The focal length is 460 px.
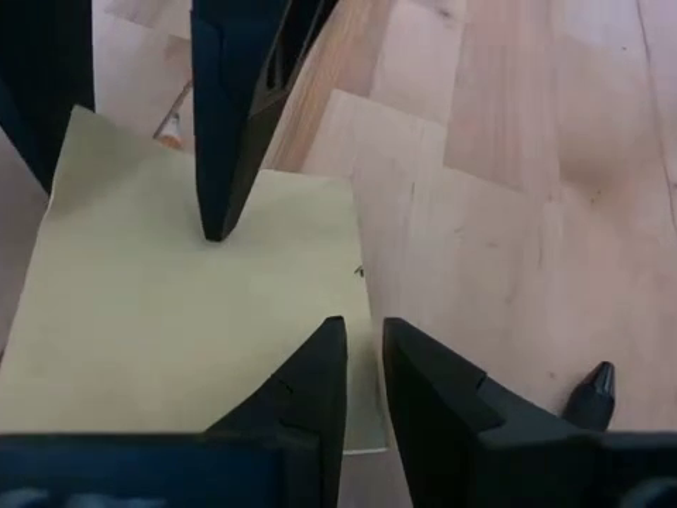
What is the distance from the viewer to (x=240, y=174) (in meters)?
0.096

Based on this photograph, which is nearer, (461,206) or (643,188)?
(461,206)

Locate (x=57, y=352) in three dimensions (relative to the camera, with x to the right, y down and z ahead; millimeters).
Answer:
(-60, 21, 94)

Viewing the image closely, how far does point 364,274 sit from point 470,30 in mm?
135

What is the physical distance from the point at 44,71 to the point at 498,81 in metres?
0.156

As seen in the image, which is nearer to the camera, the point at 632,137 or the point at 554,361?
the point at 554,361

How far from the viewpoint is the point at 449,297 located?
0.127 meters

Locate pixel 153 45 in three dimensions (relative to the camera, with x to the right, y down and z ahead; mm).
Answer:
(-63, -70, 152)

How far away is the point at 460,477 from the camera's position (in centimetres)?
6.2

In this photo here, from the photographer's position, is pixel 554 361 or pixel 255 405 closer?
pixel 255 405

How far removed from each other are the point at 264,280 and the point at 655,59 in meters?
0.220

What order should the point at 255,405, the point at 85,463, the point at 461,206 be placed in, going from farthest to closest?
the point at 461,206
the point at 255,405
the point at 85,463

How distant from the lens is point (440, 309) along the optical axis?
0.407 ft

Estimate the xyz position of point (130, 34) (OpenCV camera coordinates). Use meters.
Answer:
(-0.071, -0.075, 0.152)

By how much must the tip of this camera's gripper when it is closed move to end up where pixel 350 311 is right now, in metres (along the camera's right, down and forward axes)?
(-0.003, -0.006, 0.006)

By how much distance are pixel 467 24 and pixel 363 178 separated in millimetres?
107

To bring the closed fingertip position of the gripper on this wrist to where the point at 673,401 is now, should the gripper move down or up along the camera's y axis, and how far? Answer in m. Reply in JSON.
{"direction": "down", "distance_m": 0.020}

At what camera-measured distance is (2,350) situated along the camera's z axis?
0.312ft

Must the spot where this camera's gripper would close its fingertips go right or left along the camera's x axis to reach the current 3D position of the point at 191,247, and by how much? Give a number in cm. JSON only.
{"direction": "left", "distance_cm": 4.3}

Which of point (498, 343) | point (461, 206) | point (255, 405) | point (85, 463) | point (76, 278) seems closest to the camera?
point (85, 463)

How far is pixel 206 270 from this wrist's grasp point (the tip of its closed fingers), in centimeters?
4.2

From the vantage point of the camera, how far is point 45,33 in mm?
98

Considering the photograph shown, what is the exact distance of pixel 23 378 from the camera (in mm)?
92

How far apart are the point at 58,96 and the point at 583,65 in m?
0.203

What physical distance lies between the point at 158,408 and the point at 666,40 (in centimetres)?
27.8

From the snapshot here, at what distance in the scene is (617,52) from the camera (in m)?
0.214

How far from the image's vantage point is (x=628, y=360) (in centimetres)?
12.9
